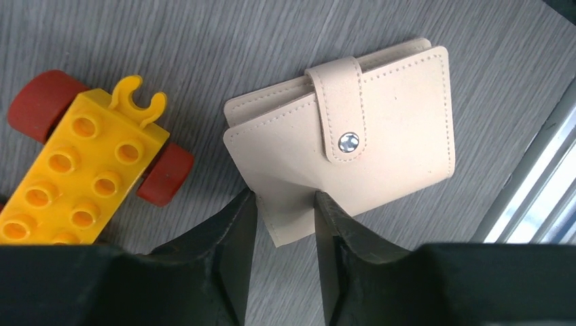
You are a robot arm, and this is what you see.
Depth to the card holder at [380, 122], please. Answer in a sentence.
The camera is 138 mm from the card holder at [380, 122].
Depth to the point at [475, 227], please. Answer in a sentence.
The camera is 200 mm from the point at [475, 227].
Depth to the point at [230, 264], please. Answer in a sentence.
The camera is 86 mm from the point at [230, 264].
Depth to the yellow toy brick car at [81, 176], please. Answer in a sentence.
The camera is 110 mm from the yellow toy brick car at [81, 176].
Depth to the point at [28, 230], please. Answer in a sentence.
The camera is 110 mm from the point at [28, 230].
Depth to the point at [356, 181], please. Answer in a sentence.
The camera is 149 mm from the point at [356, 181].
